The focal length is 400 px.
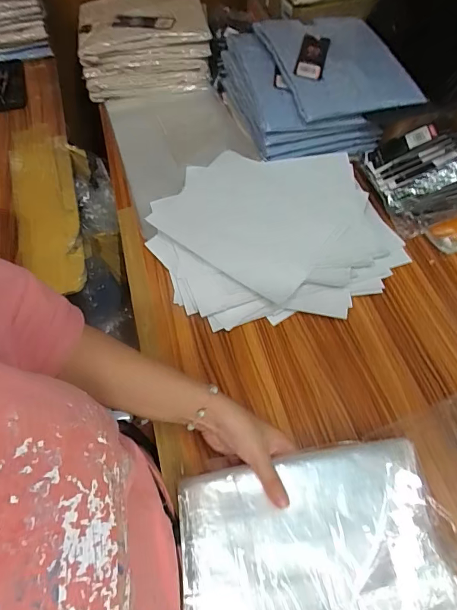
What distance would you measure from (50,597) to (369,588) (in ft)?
1.00

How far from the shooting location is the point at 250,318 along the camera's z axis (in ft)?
1.86

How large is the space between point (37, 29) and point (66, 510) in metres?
1.04

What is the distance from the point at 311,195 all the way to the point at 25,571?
1.931 ft

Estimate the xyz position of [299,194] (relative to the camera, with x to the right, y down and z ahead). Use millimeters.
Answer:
(115, -179, 640)

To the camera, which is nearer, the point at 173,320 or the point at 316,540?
the point at 316,540

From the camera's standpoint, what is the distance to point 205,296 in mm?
570

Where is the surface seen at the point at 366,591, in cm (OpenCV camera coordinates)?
(12.4, 25.7, 36.9)

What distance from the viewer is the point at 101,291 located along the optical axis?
79.1 centimetres

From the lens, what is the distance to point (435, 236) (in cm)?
64.0

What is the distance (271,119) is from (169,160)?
0.27 metres

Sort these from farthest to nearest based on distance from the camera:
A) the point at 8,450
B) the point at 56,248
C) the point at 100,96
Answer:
the point at 100,96, the point at 56,248, the point at 8,450

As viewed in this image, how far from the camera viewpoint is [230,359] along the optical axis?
55.2cm

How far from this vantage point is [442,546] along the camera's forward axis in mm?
433

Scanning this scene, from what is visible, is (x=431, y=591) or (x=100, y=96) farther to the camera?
(x=100, y=96)

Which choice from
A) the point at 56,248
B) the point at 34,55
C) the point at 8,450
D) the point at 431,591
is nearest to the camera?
the point at 8,450

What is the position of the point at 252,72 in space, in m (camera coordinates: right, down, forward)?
(0.043, -0.407, 0.689)

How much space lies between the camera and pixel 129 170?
2.875 feet

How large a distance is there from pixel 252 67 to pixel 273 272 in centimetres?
38.8

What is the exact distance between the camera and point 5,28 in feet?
2.79

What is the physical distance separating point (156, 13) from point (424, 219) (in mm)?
651

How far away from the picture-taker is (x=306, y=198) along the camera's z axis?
635 millimetres

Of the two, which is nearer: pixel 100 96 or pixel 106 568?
pixel 106 568
